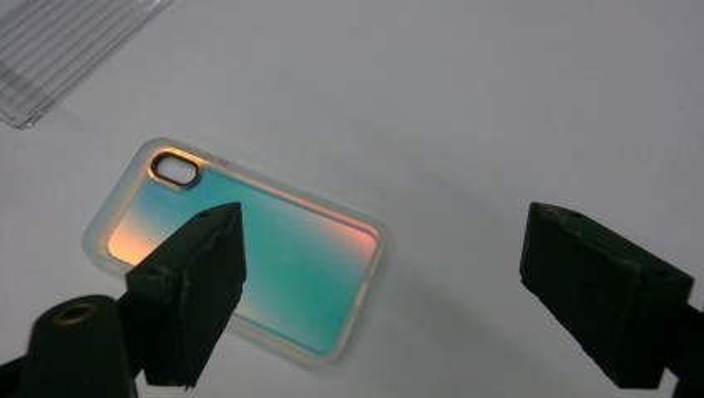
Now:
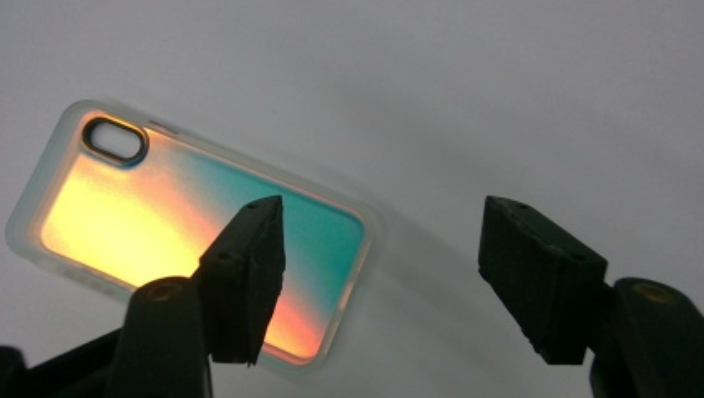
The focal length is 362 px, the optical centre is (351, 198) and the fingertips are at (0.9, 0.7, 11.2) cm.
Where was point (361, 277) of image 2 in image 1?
[375, 279]
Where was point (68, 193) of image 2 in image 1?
[134, 211]
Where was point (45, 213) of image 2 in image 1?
[113, 226]
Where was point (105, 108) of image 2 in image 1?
[172, 144]
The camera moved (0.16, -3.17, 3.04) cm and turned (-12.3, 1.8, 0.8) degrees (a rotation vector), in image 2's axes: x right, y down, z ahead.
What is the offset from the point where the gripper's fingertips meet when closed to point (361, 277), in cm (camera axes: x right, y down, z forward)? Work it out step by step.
In image 1: (375, 279)
Lens distortion: small
With the camera's turn undone = (375, 279) rotated by (12.3, -1.8, -0.8) degrees = (364, 200)
Shift in y = 200 − 277 = -77 px
Pixels from centre = 200 − 198 = 2 px
Depth = (focal length × move down − pixels from centre × move ahead) ÷ shift = (362 × (-3.17) − 2 × 3.04) ÷ (-77) = (-1147.54 − 6.08) ÷ (-77) = -1153.62 ÷ (-77) = 15.0 cm
Right of the camera = (x − centre x) × depth ÷ focal length = (361 − 351) × 15.0 ÷ 362 = 0.4 cm
Down from the camera = (y − centre y) × depth ÷ focal length = (277 − 198) × 15.0 ÷ 362 = 3.3 cm
Offset = (right, down, depth) − fingertips = (0.4, 3.3, 15.0) − (0.9, 0.7, 11.2) = (-0.5, 2.6, 3.8) cm
Is that point where the fingertips would close? no
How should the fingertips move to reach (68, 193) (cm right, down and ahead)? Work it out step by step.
In image 1: (134, 211)
Lens distortion: small
With the camera's turn undone = (134, 211) rotated by (12.3, -1.8, -0.8) degrees = (114, 135)
Shift in y = 135 − 193 = -58 px
Pixels from centre = 135 − 198 = -63 px
Depth = (focal length × move down − pixels from centre × move ahead) ÷ shift = (362 × (-3.17) − (-63) × 3.04) ÷ (-58) = (-1147.54 − (-191.52)) ÷ (-58) = -956.02 ÷ (-58) = 16.5 cm
Right of the camera = (x − centre x) × depth ÷ focal length = (68 − 351) × 16.5 ÷ 362 = -12.9 cm
Down from the camera = (y − centre y) × depth ÷ focal length = (193 − 198) × 16.5 ÷ 362 = -0.2 cm
Offset = (right, down, depth) − fingertips = (-12.9, -0.2, 16.5) − (0.9, 0.7, 11.2) = (-13.8, -0.9, 5.3) cm
Is that point where the fingertips would close? no
